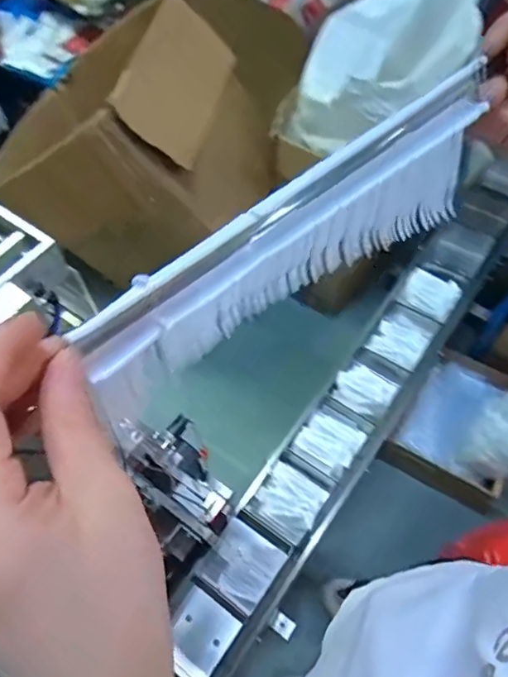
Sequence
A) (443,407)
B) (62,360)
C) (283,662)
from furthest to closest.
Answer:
(443,407) → (283,662) → (62,360)

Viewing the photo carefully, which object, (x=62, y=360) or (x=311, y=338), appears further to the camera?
(x=311, y=338)

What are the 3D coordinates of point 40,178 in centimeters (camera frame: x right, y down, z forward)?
(-61.5, -46.0, 144.2)

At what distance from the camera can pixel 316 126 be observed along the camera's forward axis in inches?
47.70

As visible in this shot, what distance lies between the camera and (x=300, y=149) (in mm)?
1245

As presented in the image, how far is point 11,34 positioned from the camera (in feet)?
5.978

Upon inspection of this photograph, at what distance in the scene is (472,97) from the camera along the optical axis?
245 millimetres

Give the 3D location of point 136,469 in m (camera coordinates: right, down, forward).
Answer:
(-0.233, 0.261, 0.994)

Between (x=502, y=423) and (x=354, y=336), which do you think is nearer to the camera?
(x=502, y=423)

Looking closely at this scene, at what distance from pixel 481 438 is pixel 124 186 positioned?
1016 millimetres

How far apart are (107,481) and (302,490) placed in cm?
90.7

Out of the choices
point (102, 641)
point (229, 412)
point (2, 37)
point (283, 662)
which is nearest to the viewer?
point (102, 641)

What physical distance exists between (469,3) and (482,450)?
3.141ft

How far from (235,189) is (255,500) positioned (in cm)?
73.0

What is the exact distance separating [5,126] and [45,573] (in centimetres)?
175.6

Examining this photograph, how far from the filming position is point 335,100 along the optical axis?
1.046 meters

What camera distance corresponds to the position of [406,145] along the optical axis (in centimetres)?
23.3

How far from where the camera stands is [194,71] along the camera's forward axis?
49.21 inches

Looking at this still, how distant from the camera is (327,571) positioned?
124.0 centimetres

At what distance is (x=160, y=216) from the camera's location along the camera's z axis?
1.207m

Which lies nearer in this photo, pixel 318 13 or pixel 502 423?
pixel 502 423

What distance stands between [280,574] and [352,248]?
2.941ft

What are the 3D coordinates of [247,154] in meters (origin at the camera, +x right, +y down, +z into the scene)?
(-0.015, -0.437, 1.209)
